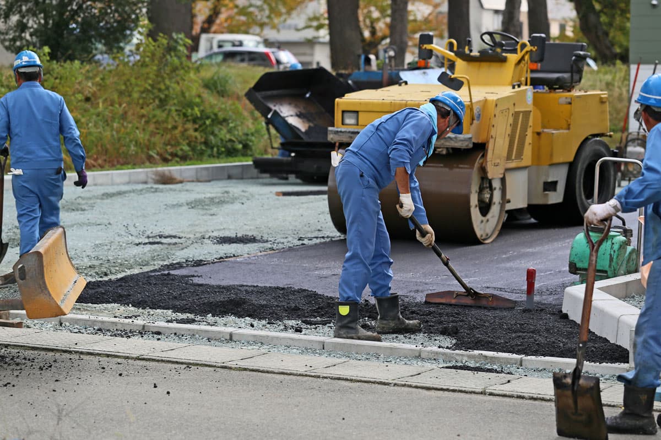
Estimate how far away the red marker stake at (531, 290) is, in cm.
1427.0
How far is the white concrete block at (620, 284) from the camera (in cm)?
1429.1
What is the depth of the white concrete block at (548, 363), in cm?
1132.3
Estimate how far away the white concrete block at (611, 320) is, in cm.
1239.9
